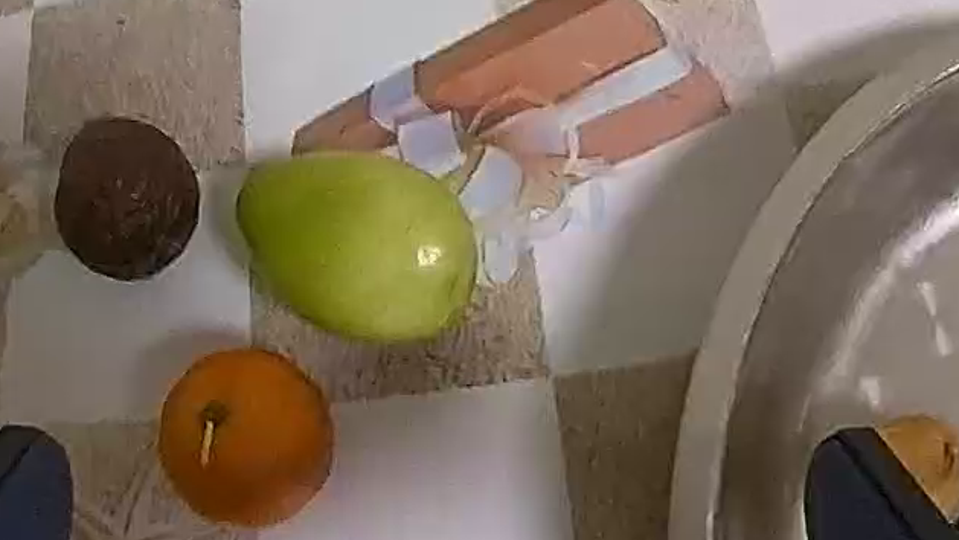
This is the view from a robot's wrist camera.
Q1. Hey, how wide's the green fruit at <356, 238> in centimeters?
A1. Maybe 4.7 centimetres.

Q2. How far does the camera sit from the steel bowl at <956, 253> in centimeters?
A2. The depth is 19.6 centimetres.

